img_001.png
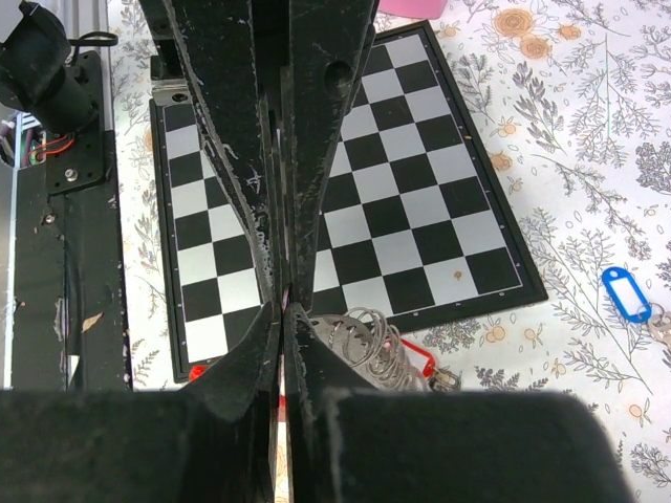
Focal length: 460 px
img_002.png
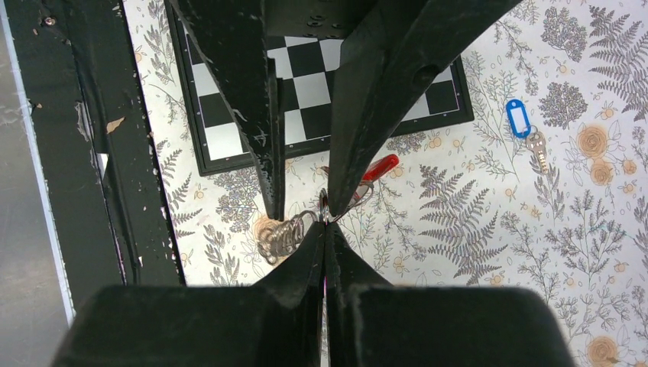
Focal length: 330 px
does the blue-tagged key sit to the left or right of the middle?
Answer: Right
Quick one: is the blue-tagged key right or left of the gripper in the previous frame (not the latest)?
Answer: Right
